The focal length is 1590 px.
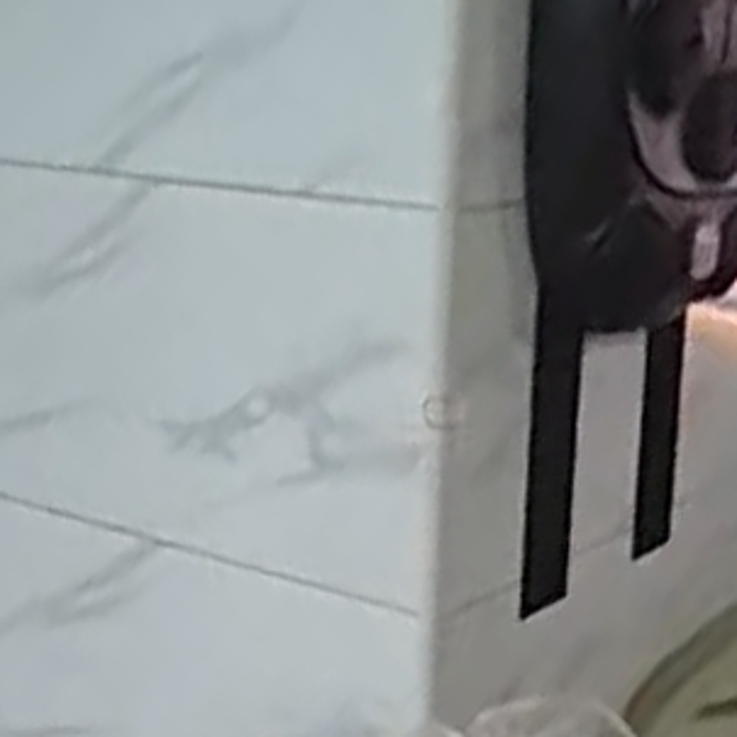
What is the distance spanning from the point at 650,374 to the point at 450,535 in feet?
1.302

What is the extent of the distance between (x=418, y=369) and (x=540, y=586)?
33.0 cm

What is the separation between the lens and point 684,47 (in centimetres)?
159.4

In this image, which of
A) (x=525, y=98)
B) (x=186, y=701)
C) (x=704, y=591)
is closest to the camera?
(x=525, y=98)

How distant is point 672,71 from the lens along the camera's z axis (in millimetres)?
1588

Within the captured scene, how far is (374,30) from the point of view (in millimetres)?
1815

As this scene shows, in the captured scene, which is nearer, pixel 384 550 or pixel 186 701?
pixel 384 550

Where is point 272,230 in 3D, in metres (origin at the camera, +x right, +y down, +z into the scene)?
(-0.110, -0.156, 1.813)

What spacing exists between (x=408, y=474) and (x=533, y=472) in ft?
0.566

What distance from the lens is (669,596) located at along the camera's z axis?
1.962 m

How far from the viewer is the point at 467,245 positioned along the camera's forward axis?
1.478m

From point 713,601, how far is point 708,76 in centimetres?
75.2

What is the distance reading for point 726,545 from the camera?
2078mm

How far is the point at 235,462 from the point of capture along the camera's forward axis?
1670 millimetres

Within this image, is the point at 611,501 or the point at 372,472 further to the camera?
the point at 611,501

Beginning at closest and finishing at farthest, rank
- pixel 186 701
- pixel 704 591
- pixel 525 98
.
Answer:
pixel 525 98
pixel 186 701
pixel 704 591

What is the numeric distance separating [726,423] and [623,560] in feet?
1.153

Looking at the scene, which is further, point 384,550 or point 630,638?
point 630,638

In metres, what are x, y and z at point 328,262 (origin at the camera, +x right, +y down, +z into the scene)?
(-0.047, -0.122, 1.843)

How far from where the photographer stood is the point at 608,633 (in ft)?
6.121

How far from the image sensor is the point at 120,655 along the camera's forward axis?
1842 mm

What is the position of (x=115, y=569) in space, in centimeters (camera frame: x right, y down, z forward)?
(-29.4, 23.4, 183.9)

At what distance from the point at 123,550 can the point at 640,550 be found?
0.609 meters
